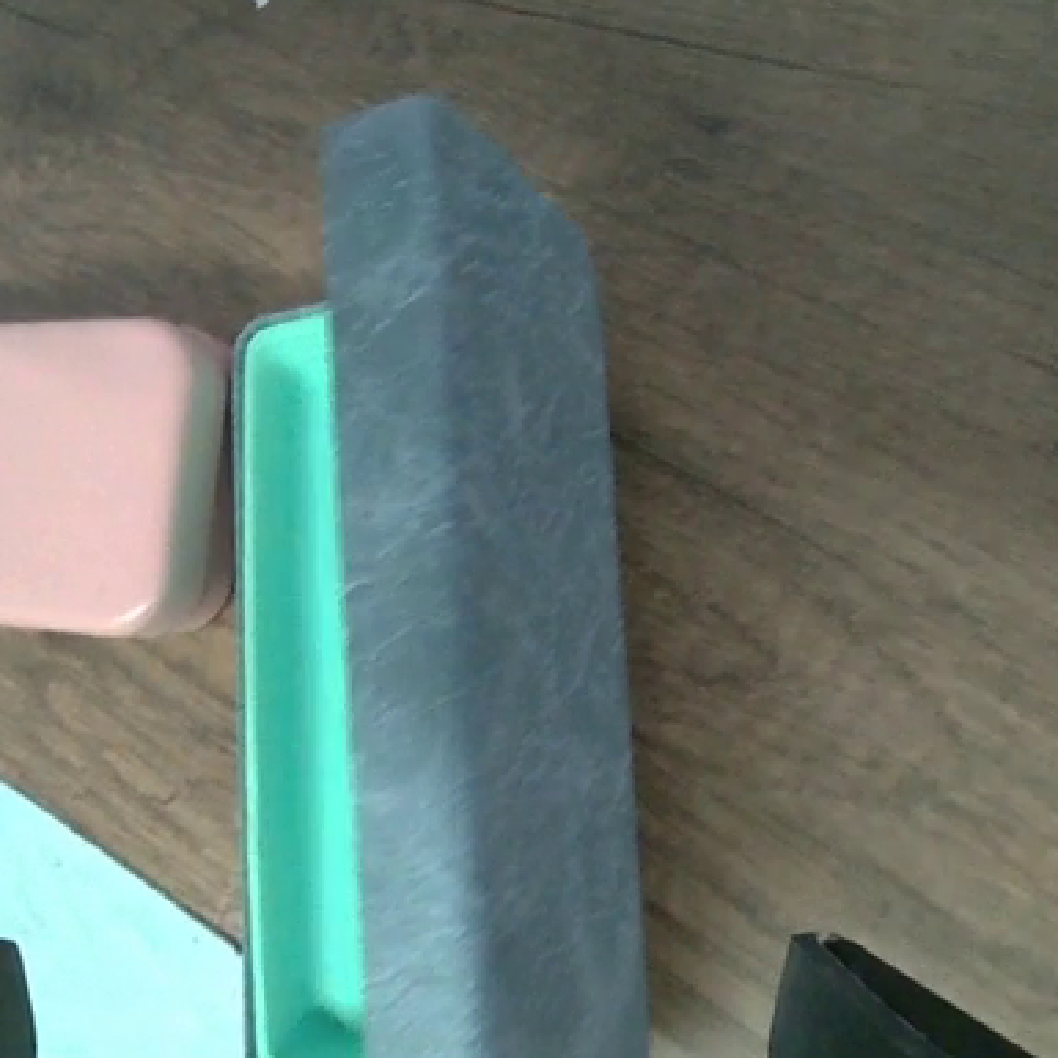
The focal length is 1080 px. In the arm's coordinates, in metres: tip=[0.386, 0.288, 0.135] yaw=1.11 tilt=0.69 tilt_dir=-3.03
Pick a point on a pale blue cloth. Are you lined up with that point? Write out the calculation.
Pale blue cloth: pixel (136, 987)
Where the gripper would land if lowered vertically: (564, 919)
Error right in the picture ≈ -0.123 m
Error up in the picture ≈ -0.034 m
Picture right, in the arm's axes = (cos(yaw), sin(yaw)) = (cos(1.11), sin(1.11)) = (0.445, 0.896)
Picture up, in the arm's axes = (-sin(yaw), cos(yaw)) = (-0.896, 0.445)
Move = error right · picture right + error up · picture up = -0.123 · (0.445, 0.896) + (-0.034) · (-0.896, 0.445) = (-0.024, -0.125) m
Target = tip + move = (0.386, 0.288) + (-0.024, -0.125) = (0.362, 0.163) m
Distance to move = √((-0.024)² + (-0.125)²) = 0.127 m
Lined up (within 0.02 m)? 0.127 ≥ 0.02, so no
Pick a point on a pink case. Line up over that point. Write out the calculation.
Pink case: pixel (50, 465)
Where the gripper would land if lowered vertically: (564, 919)
Error right in the picture ≈ -0.123 m
Error up in the picture ≈ 0.083 m
Picture right, in the arm's axes = (cos(yaw), sin(yaw)) = (cos(1.11), sin(1.11)) = (0.445, 0.896)
Picture up, in the arm's axes = (-sin(yaw), cos(yaw)) = (-0.896, 0.445)
Move = error right · picture right + error up · picture up = -0.123 · (0.445, 0.896) + 0.083 · (-0.896, 0.445) = (-0.129, -0.073) m
Target = tip + move = (0.386, 0.288) + (-0.129, -0.073) = (0.257, 0.215) m
Distance to move = √((-0.129)² + (-0.073)²) = 0.148 m
Lined up to begin with (within 0.02 m)? 0.148 ≥ 0.02, so no
